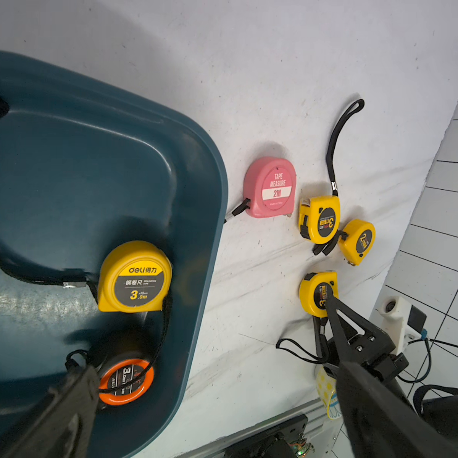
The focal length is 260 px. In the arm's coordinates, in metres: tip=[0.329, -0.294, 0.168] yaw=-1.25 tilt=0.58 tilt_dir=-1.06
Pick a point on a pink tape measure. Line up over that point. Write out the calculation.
Pink tape measure: pixel (269, 183)
Where the gripper would land: (109, 239)
Offset right in the image: about 0.154 m
Offset up in the image: about 0.030 m
Image right, in the arm's axes = (cos(yaw), sin(yaw)) = (cos(-1.25), sin(-1.25)) = (0.315, -0.949)
Image up, in the arm's axes = (-sin(yaw), cos(yaw)) = (0.949, 0.315)
Move = offset right * image right + offset up * image up = 0.154 * (0.315, -0.949) + 0.030 * (0.949, 0.315) = (0.077, -0.137) m
New position = tip + move = (0.329, -0.294) + (0.077, -0.137) = (0.406, -0.431) m
Length of the move = sqrt(0.077^2 + (-0.137)^2) = 0.157 m
Lined up before moving (within 0.02 m)? 0.157 >= 0.02, so no
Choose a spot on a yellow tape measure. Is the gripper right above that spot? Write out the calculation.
Yellow tape measure: pixel (134, 283)
Where the gripper would land: (109, 239)
Offset right in the image: about 0.009 m
Offset up in the image: about -0.027 m
Image right, in the arm's axes = (cos(yaw), sin(yaw)) = (cos(-1.25), sin(-1.25)) = (0.315, -0.949)
Image up, in the arm's axes = (-sin(yaw), cos(yaw)) = (0.949, 0.315)
Move = offset right * image right + offset up * image up = 0.009 * (0.315, -0.949) + (-0.027) * (0.949, 0.315) = (-0.023, -0.017) m
New position = tip + move = (0.329, -0.294) + (-0.023, -0.017) = (0.306, -0.311) m
Length of the move = sqrt((-0.023)^2 + (-0.017)^2) = 0.029 m
Lined up (within 0.02 m)? 0.029 >= 0.02, so no
